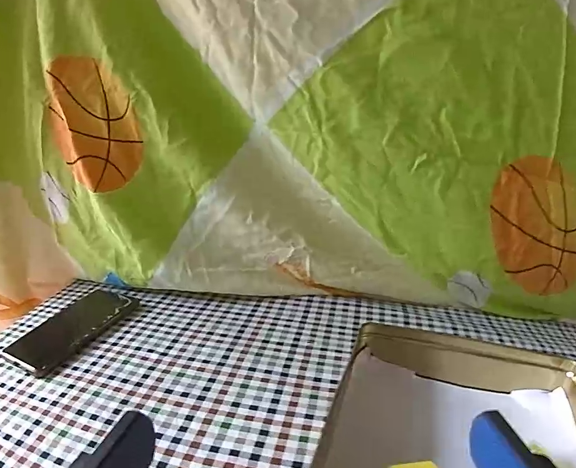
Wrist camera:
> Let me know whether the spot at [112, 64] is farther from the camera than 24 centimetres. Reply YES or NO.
YES
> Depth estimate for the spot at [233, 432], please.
The z-distance from the camera to the spot at [233, 432] is 23.2 centimetres.
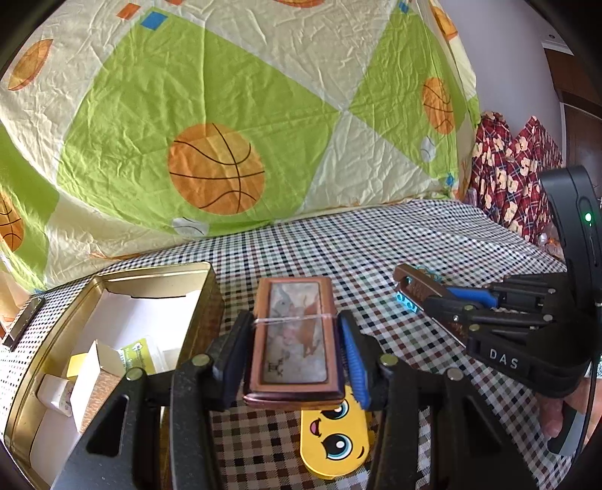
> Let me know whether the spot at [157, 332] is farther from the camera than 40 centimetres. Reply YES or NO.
NO
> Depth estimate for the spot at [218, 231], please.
The z-distance from the camera to the spot at [218, 231] is 40.0 centimetres.
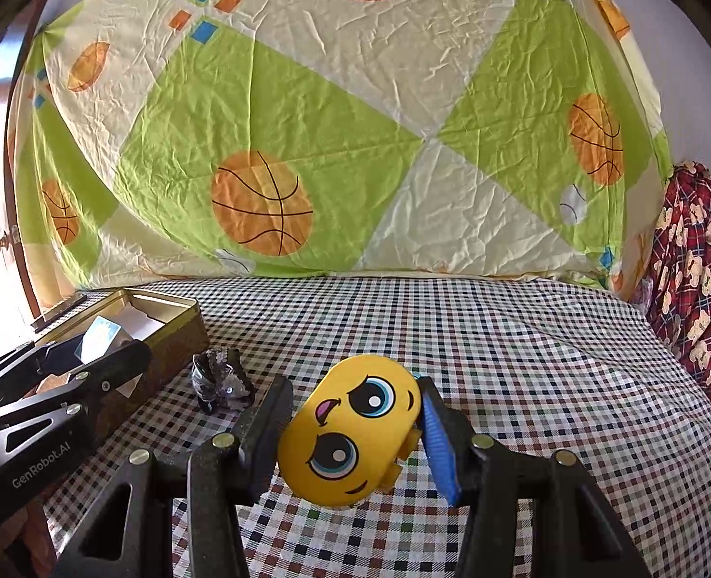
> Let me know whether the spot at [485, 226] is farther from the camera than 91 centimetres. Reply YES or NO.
NO
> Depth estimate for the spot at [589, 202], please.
The z-distance from the camera to the spot at [589, 202] is 35.5 centimetres.
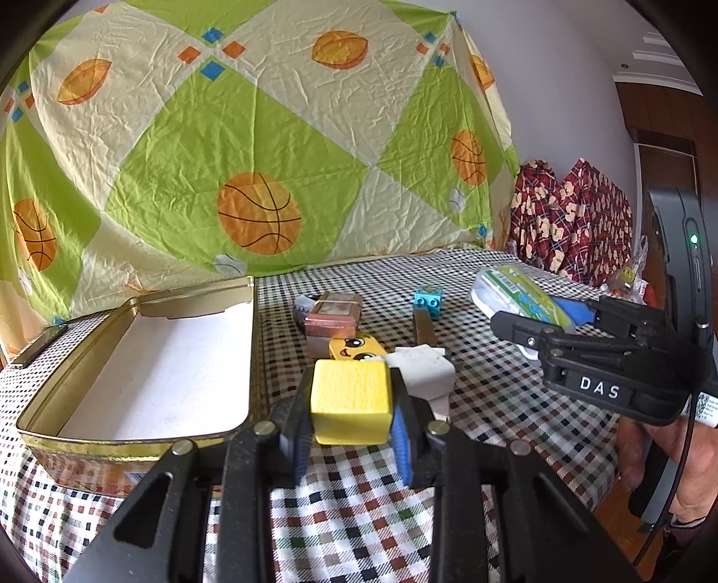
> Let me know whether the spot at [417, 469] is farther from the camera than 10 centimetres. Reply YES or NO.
NO
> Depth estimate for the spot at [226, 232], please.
The z-distance from the camera to the spot at [226, 232] is 44.3 centimetres.
